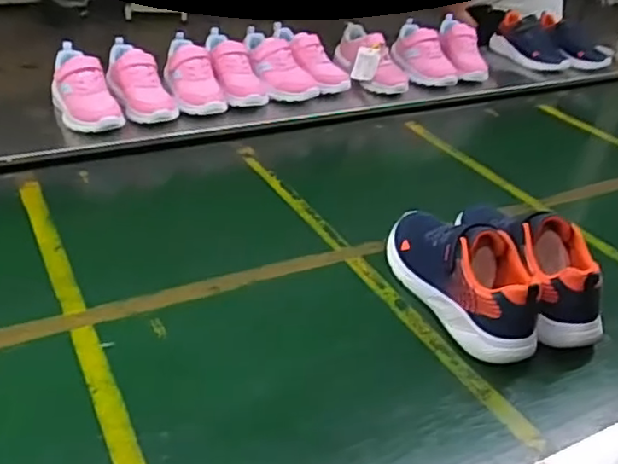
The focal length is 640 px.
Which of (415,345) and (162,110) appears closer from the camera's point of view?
(415,345)

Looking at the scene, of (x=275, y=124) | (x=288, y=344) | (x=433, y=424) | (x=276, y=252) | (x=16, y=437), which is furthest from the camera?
(x=275, y=124)

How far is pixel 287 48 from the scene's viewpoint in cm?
122.9

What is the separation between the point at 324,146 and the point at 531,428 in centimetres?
76.8

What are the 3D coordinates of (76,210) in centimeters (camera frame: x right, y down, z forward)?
(-38.3, -3.6, 105.8)

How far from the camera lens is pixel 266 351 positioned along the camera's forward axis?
2.274 feet

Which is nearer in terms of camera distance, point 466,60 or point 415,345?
point 415,345

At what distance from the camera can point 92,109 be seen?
3.384 ft

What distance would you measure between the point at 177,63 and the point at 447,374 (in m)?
0.758

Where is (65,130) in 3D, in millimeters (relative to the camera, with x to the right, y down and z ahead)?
(-408, -169, 1076)

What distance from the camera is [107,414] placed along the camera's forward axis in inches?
23.80

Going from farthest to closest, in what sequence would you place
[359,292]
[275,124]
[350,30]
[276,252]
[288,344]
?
[350,30], [275,124], [276,252], [359,292], [288,344]

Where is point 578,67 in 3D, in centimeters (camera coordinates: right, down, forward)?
(62.2, -37.9, 148.5)

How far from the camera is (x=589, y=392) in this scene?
27.35 inches

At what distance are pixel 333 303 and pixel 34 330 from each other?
0.335 m

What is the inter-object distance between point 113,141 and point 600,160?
1339 millimetres

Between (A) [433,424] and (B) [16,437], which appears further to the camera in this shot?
(A) [433,424]

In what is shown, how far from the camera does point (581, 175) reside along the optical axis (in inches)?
72.18

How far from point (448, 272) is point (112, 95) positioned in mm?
642

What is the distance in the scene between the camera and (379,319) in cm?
75.5

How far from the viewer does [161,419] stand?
0.607 metres

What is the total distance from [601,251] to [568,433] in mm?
368

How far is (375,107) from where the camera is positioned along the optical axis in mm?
1276
